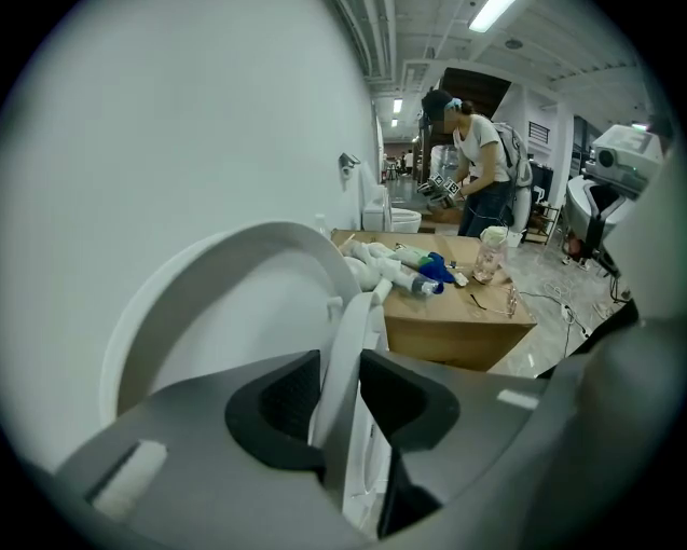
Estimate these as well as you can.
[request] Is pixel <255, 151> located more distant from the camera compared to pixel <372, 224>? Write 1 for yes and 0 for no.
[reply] 0
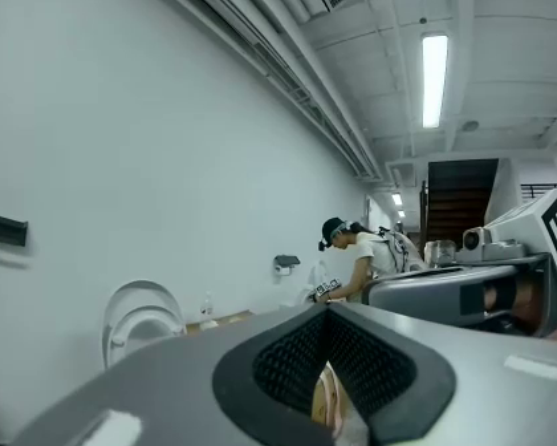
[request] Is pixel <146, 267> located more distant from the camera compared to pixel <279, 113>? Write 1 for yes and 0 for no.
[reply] 0
